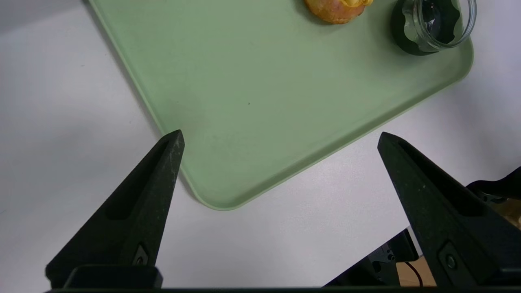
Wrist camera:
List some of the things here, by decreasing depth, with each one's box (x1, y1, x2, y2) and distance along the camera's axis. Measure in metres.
green tray: [92, 0, 473, 210]; 0.271 m
glass jar: [391, 0, 477, 56]; 0.262 m

